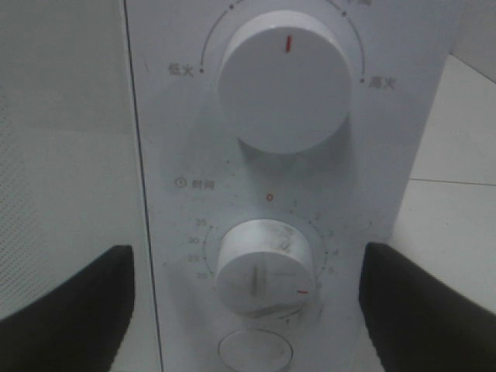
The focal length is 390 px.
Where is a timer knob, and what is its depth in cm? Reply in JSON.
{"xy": [264, 278], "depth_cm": 13.9}
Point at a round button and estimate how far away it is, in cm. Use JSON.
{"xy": [253, 350], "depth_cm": 18.7}
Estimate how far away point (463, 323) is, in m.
0.07
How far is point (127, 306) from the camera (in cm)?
11.1
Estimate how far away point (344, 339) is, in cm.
18.0
